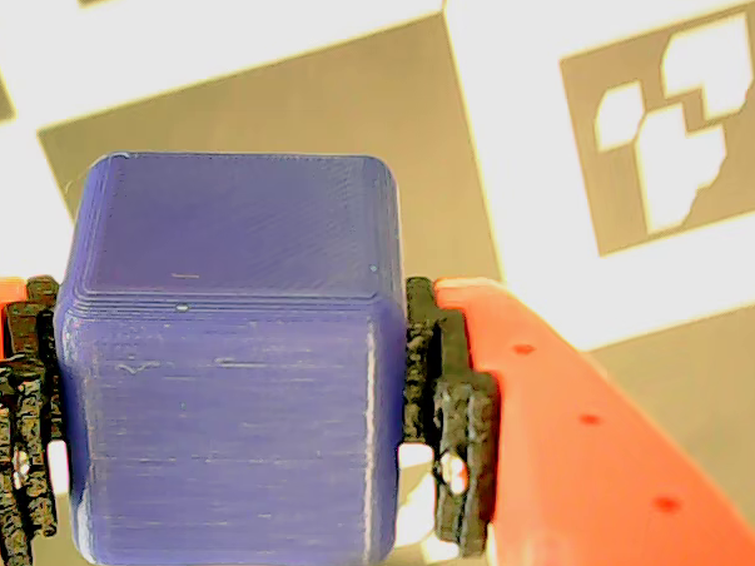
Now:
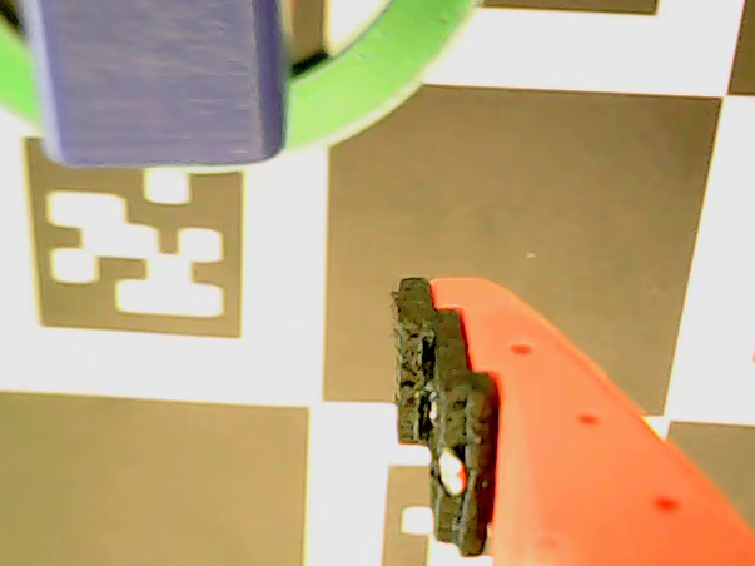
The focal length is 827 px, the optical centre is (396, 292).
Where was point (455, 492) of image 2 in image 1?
on the gripper
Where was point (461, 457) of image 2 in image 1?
on the gripper
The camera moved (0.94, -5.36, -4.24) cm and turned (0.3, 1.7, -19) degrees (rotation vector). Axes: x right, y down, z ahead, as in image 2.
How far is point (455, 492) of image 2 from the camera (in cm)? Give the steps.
Match in image 1: it moves with the camera, so can't triangulate
Estimated depth ≈ 9.9 cm
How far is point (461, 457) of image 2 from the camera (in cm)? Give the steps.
Match in image 1: it moves with the camera, so can't triangulate
Estimated depth ≈ 9.9 cm
